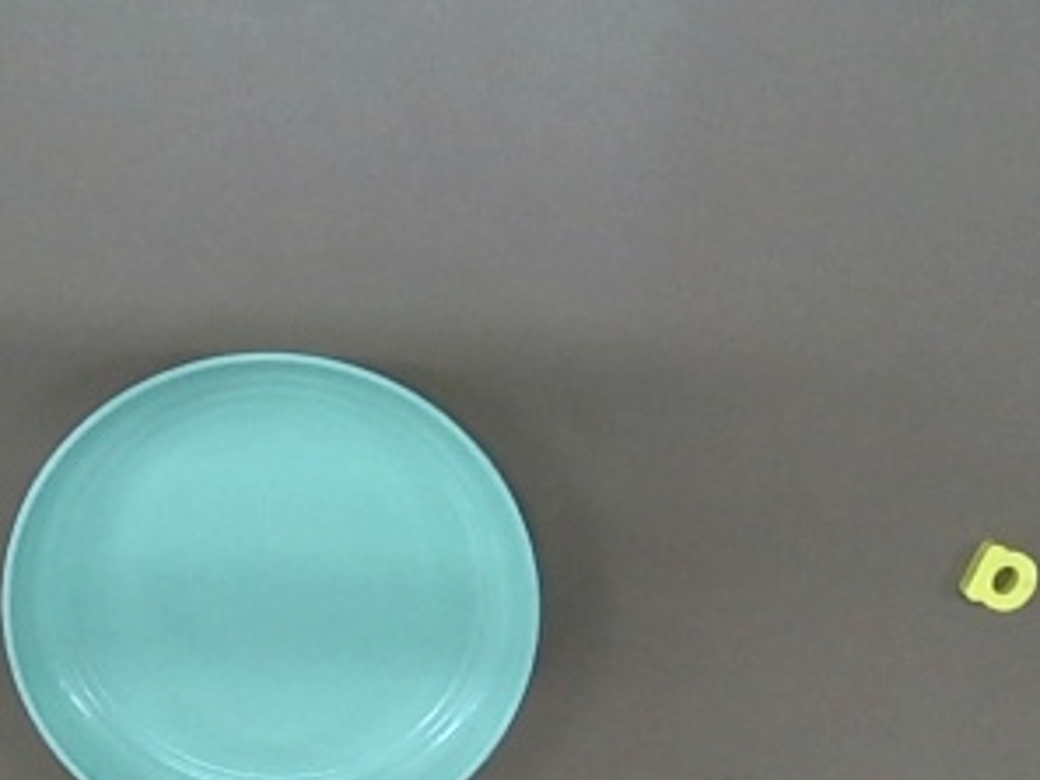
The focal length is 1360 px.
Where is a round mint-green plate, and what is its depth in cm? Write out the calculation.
Position in the image: (267, 561)
Opposite edges: (5, 605), (537, 605)
Size in the image = 537 - 5 = 532 px
Physical size: about 19.6 cm
Distance from the camera = focal length * physical size / size in the image = 1360 * 19.6 / 532 = 50.1 cm
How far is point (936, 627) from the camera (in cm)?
53.4
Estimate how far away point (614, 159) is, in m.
0.490
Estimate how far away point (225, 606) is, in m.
0.523
